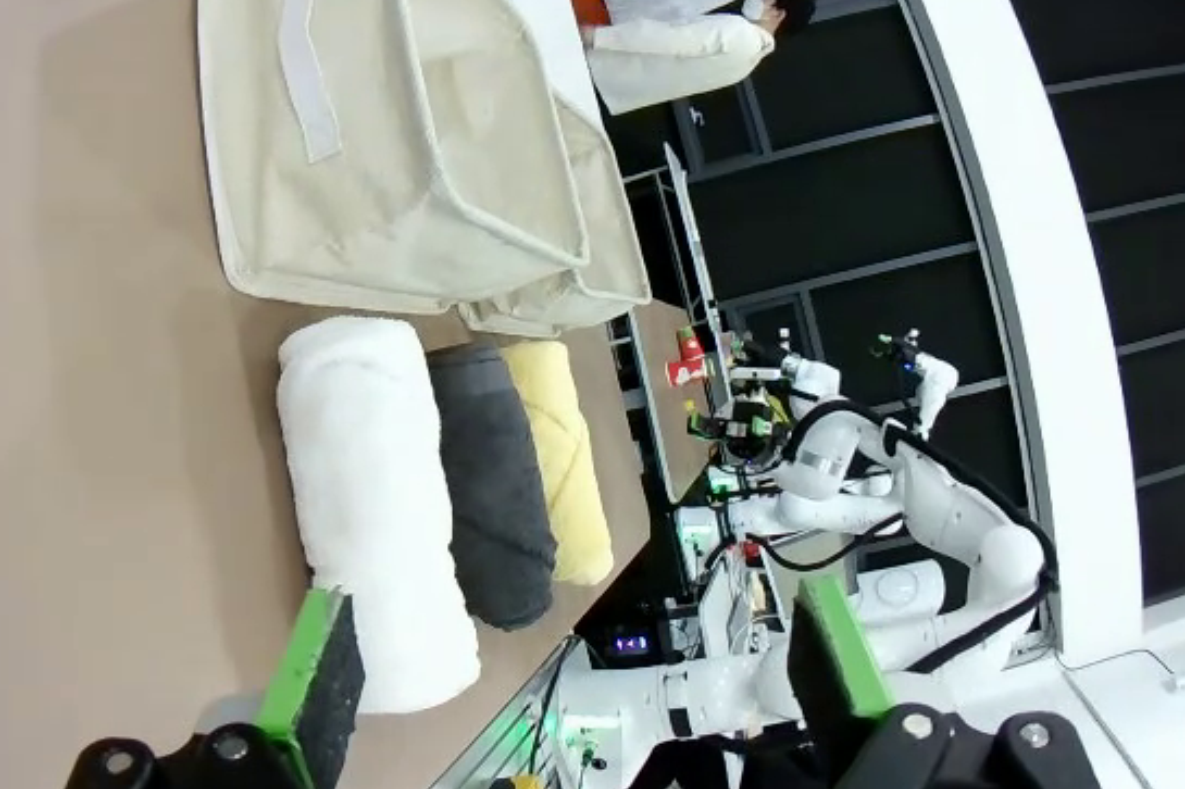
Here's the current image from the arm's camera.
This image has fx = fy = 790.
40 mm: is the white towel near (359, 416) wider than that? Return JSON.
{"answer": true}

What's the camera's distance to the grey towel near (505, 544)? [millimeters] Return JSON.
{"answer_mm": 537}

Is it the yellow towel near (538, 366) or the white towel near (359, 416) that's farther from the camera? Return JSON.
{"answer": "yellow towel"}

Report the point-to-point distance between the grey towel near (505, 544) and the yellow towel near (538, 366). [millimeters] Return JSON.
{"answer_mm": 208}

